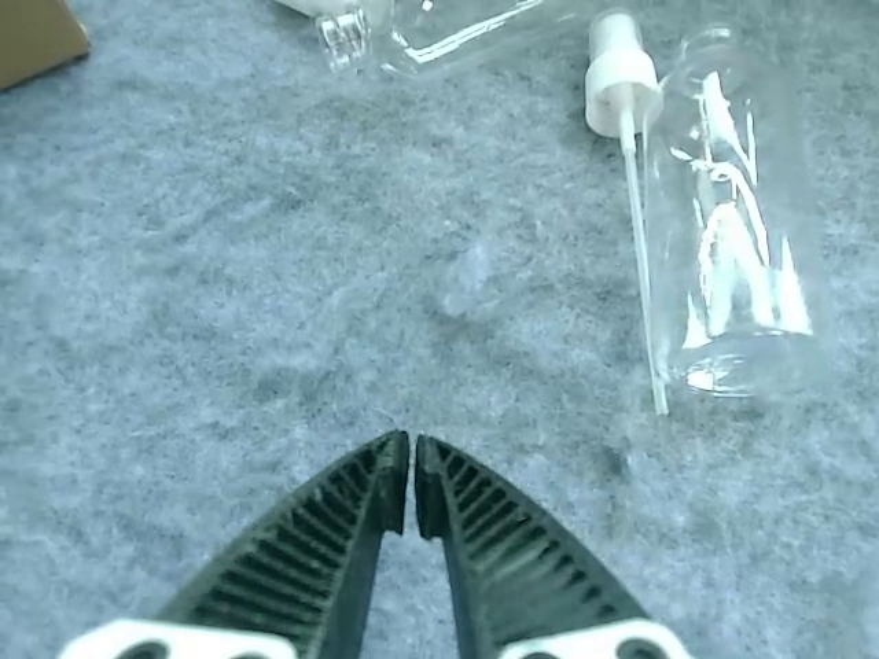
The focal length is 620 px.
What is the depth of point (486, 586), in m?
0.085
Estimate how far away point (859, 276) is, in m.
0.183
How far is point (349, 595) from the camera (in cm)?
9.0
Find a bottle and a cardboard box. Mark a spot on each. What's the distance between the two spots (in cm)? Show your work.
Bottle: at (731, 223), depth ≈ 19.1 cm
Cardboard box: at (41, 33), depth ≈ 20.6 cm
Difference in the image plane ≈ 23.3 cm
Depth difference = 20.6 − 19.1 = 1.5 cm
Total distance = √(difference in the image plane² + depth difference²) = √(23.3² + 1.5²) = 23.3 cm
